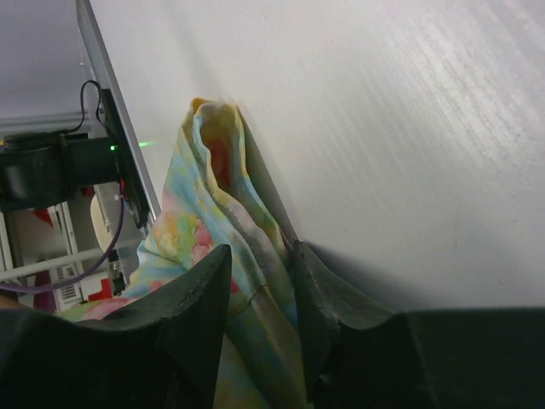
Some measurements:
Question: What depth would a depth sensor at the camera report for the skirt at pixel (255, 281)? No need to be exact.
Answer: approximately 133 millimeters

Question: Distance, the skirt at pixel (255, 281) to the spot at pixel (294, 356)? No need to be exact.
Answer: approximately 32 millimeters

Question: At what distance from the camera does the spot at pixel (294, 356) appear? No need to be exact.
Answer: approximately 129 millimeters

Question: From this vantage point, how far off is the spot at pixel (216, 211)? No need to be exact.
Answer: approximately 144 millimeters

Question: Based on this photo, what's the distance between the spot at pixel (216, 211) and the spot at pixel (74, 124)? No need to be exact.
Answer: approximately 735 millimeters

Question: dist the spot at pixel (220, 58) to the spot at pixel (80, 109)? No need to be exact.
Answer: approximately 710 millimeters

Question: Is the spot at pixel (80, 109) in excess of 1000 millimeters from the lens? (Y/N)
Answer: N

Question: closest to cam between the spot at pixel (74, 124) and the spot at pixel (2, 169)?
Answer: the spot at pixel (2, 169)

